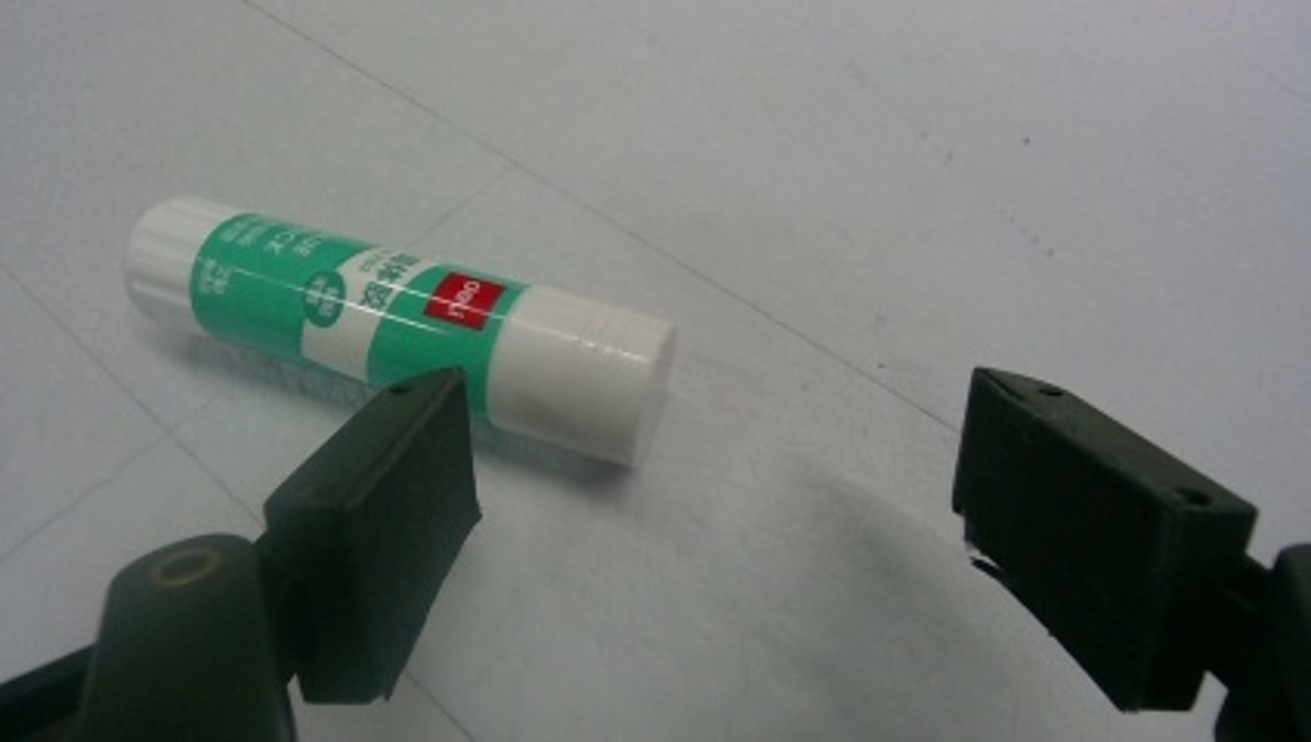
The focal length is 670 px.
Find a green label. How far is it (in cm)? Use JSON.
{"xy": [344, 304], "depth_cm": 11.1}
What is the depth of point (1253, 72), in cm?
19.7
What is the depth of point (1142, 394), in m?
0.138
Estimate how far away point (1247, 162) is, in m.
0.176
